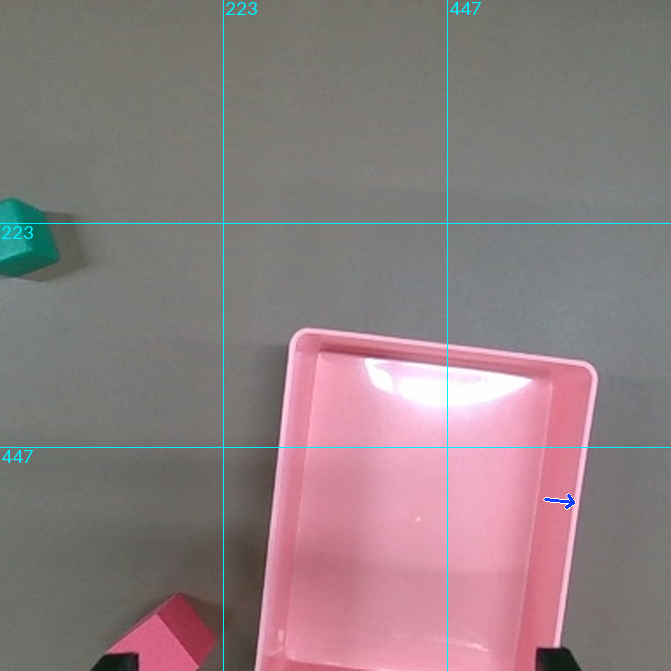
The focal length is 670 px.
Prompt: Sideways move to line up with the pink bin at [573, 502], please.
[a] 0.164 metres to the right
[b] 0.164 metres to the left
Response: a

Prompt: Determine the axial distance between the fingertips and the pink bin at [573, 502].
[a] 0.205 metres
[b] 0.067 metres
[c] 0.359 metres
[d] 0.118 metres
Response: c

